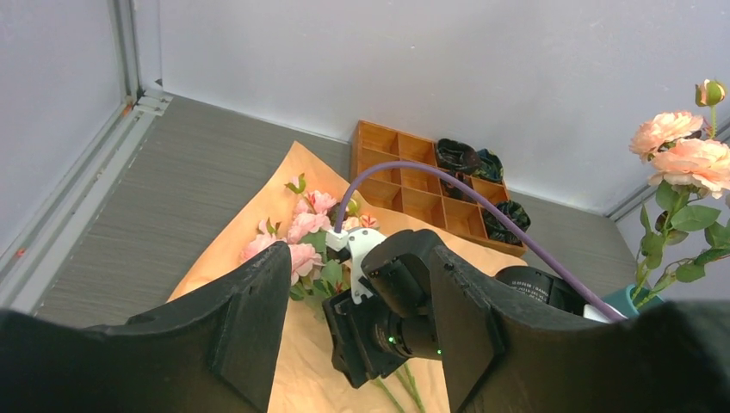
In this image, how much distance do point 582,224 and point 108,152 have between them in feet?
3.361

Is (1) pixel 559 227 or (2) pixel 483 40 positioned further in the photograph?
(1) pixel 559 227

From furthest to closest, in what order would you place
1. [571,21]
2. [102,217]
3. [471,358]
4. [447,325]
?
[571,21] > [102,217] > [447,325] > [471,358]

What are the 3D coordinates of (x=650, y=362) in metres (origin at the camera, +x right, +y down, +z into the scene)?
(0.030, 0.016, 0.038)

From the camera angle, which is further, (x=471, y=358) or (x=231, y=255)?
(x=231, y=255)

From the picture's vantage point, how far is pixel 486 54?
2.256 ft

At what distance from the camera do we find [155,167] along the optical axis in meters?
0.598

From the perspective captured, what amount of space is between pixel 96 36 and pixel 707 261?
2.943 ft

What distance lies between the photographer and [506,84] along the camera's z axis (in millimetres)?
732

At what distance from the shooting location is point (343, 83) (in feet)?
2.391

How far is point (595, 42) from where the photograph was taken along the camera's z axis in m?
0.669

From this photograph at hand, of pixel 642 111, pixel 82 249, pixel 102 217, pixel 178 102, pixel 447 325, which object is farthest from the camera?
pixel 642 111

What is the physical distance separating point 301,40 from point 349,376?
0.561 metres

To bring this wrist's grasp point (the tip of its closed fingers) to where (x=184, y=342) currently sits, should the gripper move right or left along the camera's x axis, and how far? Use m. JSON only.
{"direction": "left", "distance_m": 0.027}

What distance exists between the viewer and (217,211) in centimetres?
58.4

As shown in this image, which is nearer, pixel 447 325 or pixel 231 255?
pixel 447 325

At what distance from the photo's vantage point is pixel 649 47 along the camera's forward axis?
67.6 cm

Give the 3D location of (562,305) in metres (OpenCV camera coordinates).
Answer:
(0.145, 0.070, 0.270)

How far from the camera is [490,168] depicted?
82.2 centimetres

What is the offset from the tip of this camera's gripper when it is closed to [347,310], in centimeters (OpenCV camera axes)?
(-1.6, 8.7, 23.4)

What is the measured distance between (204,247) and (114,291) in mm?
121

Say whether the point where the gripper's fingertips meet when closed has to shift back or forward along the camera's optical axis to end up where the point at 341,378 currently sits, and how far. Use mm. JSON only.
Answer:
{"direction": "forward", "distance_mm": 329}

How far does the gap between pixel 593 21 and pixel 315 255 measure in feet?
2.042

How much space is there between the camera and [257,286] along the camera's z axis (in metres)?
0.101

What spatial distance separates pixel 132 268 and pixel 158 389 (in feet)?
1.674

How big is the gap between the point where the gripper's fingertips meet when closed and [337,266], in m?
0.398

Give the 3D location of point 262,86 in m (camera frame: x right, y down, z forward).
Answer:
(-0.202, -0.241, 0.730)
